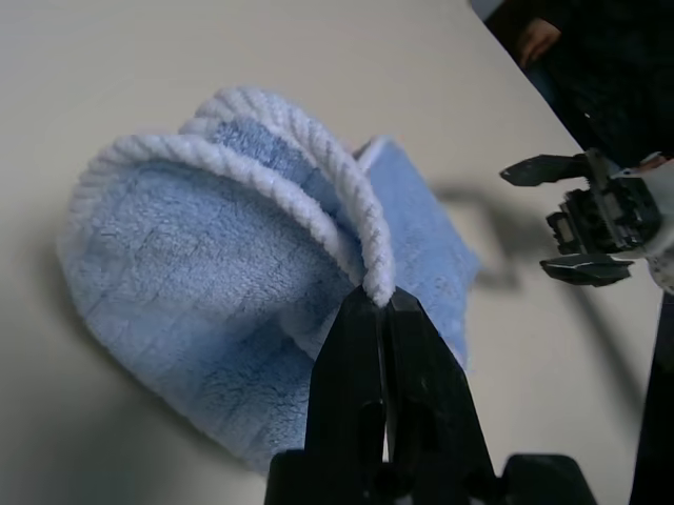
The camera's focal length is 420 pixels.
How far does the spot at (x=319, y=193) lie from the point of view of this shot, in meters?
About 0.122 meters.
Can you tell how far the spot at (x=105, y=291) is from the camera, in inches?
About 5.3 inches.
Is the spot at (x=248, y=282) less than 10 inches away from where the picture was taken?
Yes.
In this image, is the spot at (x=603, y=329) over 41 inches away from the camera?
No.
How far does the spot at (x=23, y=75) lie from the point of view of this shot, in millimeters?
About 220 millimeters.
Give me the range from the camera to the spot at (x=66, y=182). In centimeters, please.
About 20.7 centimeters.
